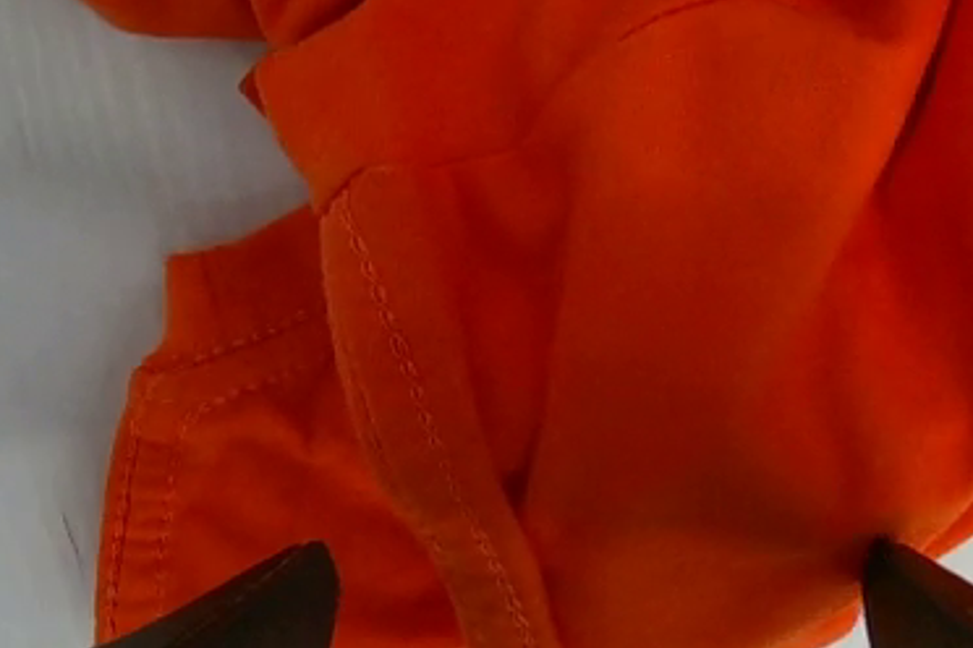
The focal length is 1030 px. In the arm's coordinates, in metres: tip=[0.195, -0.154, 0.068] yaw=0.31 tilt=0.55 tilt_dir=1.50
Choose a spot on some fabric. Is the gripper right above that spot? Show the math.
Fabric: at (749, 152)
Spot straight below the gripper: (595, 562)
Error right in the picture ≈ 0.014 m
Error up in the picture ≈ 0.058 m
Picture right, in the arm's axes = (cos(yaw), sin(yaw)) = (cos(0.31), sin(0.31)) = (0.952, 0.305)
Picture up, in the arm's axes = (-sin(yaw), cos(yaw)) = (-0.305, 0.952)
Move = error right × picture right + error up × picture up = 0.014 × (0.952, 0.305) + 0.058 × (-0.305, 0.952) = (-0.004, 0.059) m
Target = tip + move = (0.195, -0.154) + (-0.004, 0.059) = (0.191, -0.095) m
Length of the move = √((-0.004)² + 0.059²) = 0.059 m
Lined up (within 0.02 m)? 0.059 ≥ 0.02, so no
